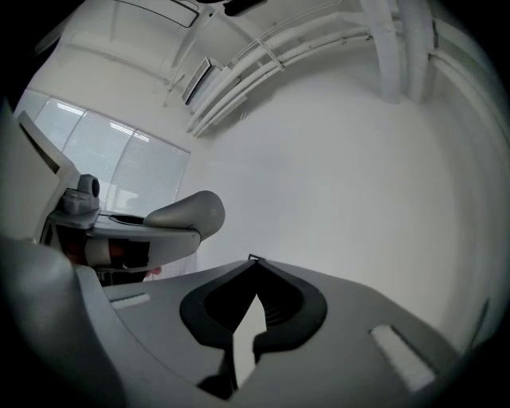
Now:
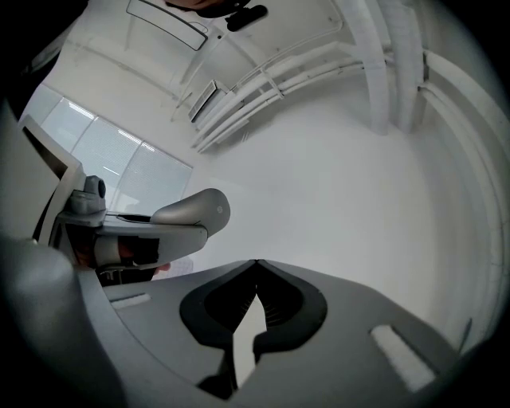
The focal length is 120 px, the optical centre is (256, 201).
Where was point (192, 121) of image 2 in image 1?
[186, 103]
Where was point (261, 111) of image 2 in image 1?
[260, 89]
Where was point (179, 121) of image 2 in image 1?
[172, 106]
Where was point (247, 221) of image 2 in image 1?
[252, 202]
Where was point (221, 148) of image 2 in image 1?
[218, 129]
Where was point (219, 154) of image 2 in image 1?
[217, 136]
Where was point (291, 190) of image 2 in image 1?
[300, 163]
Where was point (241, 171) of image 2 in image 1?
[242, 150]
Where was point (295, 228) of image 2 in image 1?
[308, 204]
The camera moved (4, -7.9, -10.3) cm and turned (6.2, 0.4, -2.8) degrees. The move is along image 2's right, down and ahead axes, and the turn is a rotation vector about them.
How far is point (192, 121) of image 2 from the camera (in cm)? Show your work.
Match in image 1: (186, 103)
Lens distortion: too large to triangulate
Depth ≈ 180.0 cm
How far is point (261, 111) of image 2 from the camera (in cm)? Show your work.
Match in image 1: (260, 89)
Lens distortion: too large to triangulate
Depth ≈ 187.5 cm
